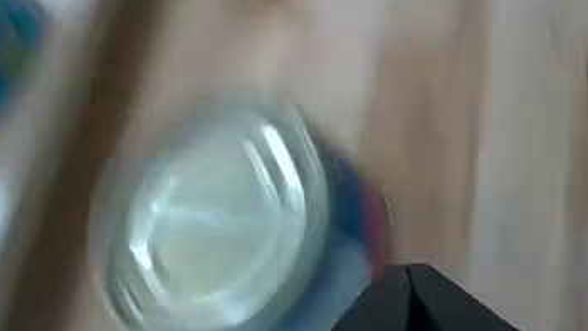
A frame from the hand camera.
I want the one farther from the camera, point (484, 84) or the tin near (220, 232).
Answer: point (484, 84)
